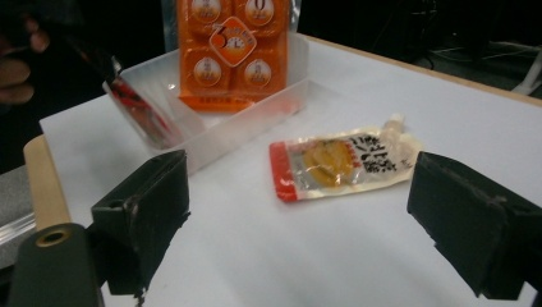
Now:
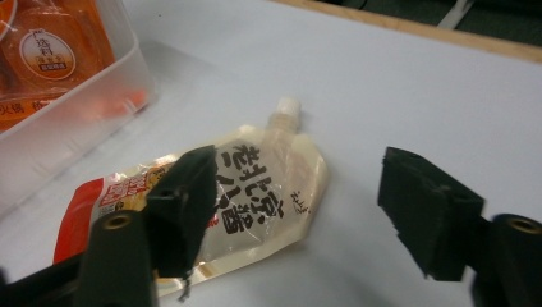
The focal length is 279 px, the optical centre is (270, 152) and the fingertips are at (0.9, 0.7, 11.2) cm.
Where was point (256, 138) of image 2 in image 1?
[376, 133]
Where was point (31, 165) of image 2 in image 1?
[248, 128]
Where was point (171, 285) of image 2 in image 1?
[339, 191]
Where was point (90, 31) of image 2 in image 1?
[281, 64]
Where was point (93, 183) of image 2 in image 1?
[279, 143]
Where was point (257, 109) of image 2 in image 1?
[372, 119]
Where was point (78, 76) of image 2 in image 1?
[268, 86]
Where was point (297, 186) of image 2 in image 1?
[404, 157]
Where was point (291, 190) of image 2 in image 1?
[400, 159]
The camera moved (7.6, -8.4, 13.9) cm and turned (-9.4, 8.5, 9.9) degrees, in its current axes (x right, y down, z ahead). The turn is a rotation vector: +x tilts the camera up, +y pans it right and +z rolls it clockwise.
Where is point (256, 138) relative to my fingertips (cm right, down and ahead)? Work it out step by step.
In image 1: (376, 133)
Lens distortion: small
Without the rotation = (376, 133) rotated by (9.4, -8.5, -9.9) degrees = (325, 74)
Shift in x = 325 − 256 = 69 px
Pixels from centre = 325 − 270 = 55 px
Depth = (focal length × move right − pixels from centre × move ahead) ÷ shift = (279 × 7.6 − 55 × 13.9) ÷ 69 = (2120.4 − 764.5) ÷ 69 = 1355.9 ÷ 69 = 19.7 cm
Right of the camera = (x − centre x) × depth ÷ focal length = (256 − 270) × 19.7 ÷ 279 = -1.0 cm
Down from the camera = (y − centre y) × depth ÷ focal length = (138 − 152) × 19.7 ÷ 279 = -1.0 cm
Offset = (right, down, depth) − fingertips = (-1.0, -1.0, 19.7) − (0.9, 0.7, 11.2) = (-1.9, -1.7, 8.5) cm
Would closing now pinch that exact spot? no
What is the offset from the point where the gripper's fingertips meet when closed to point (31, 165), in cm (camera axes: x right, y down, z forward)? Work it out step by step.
In image 1: (248, 128)
Lens distortion: small
Without the rotation = (248, 128) rotated by (9.4, -8.5, -9.9) degrees = (196, 88)
Shift in x = 196 − 31 = 165 px
Pixels from centre = 196 − 270 = -74 px
Depth = (focal length × move right − pixels from centre × move ahead) ÷ shift = (279 × 7.6 − (-74) × 13.9) ÷ 165 = (2120.4 − (-1028.6)) ÷ 165 = 3149 ÷ 165 = 19.1 cm
Right of the camera ≈ -16.6 cm
Down from the camera ≈ 0.9 cm
Offset = (right, down, depth) − fingertips = (-16.6, 0.9, 19.1) − (0.9, 0.7, 11.2) = (-17.5, 0.2, 7.9) cm
Would closing now pinch that exact spot? no
